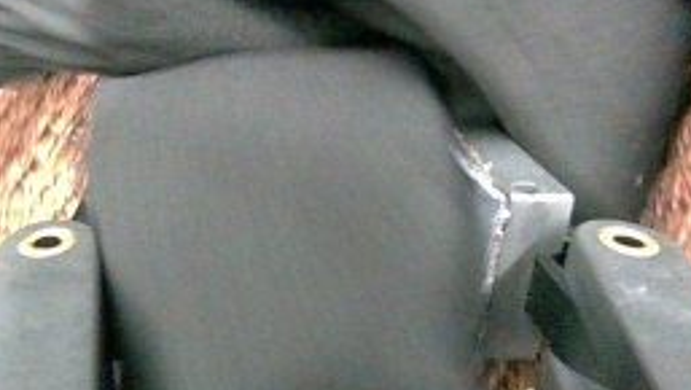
(1) What is the depth value of the cloth at (x=286, y=283)? Roughly is fine.
Solution: 78 mm
(2) Can you tell how far pixel (x=313, y=286) is from the camera? Roughly is fine.
Solution: 79 mm
(3) Tell me: pixel (x=627, y=52) or pixel (x=474, y=216), which is nearer the camera?
Solution: Pixel (x=474, y=216)
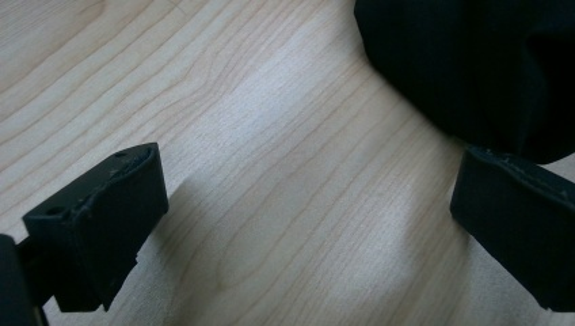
(4) What is the depth value of the black cloth at (x=468, y=61)? Roughly is fine.
Solution: 102 mm
(5) Can you tell how far pixel (x=297, y=129) is from the camera? Roughly is fine.
Solution: 116 mm
(6) Tell me: pixel (x=139, y=216) or pixel (x=14, y=213), which is nearer the camera?
Solution: Pixel (x=139, y=216)
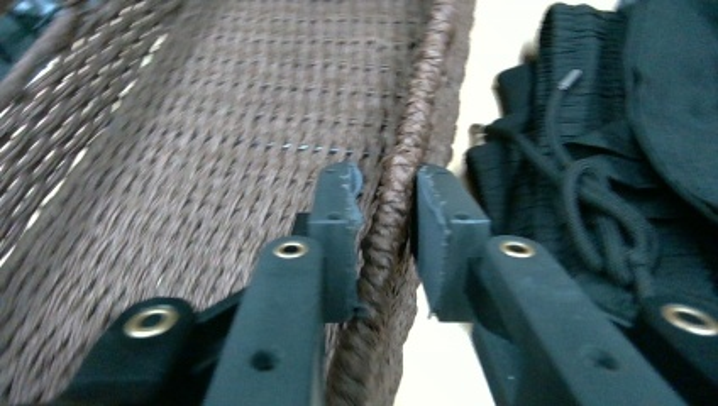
(7) What is the depth value of the knotted black drawstring at (x=593, y=203)? Roughly is fine.
Solution: 166 mm
(8) Can you tell how far pixel (x=27, y=305) is from the camera? Roughly is fine.
Solution: 209 mm
(9) Tell me: pixel (x=576, y=124) or pixel (x=342, y=386), which is nearer the camera?
Solution: Pixel (x=342, y=386)
